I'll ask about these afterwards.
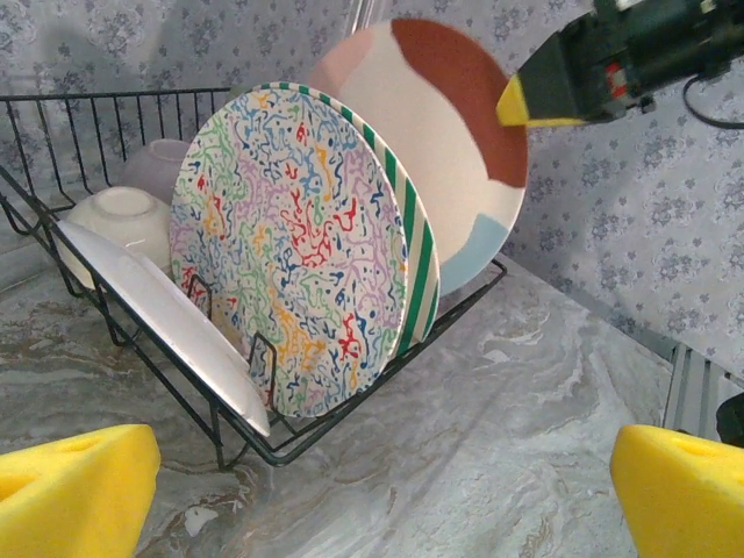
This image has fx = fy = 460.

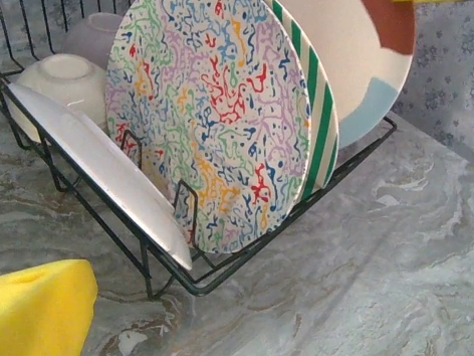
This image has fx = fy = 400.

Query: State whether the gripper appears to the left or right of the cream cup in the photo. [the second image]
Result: right
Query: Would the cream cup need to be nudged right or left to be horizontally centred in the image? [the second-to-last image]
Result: right
